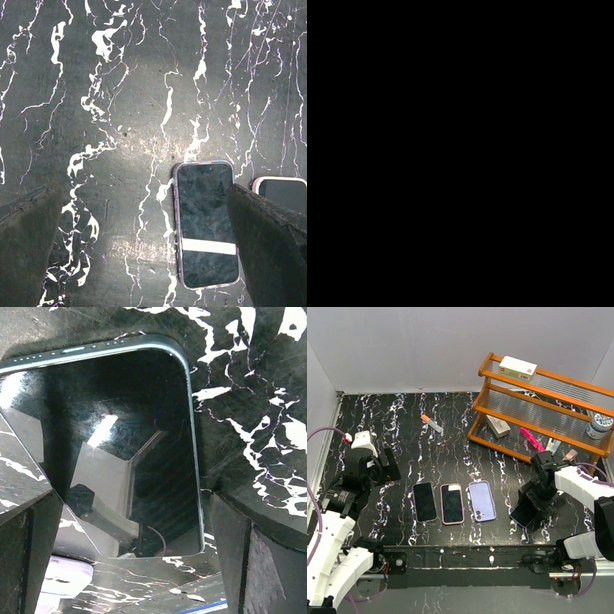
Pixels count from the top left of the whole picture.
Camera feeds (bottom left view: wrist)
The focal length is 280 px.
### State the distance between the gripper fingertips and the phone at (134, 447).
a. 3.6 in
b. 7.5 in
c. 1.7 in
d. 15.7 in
c.

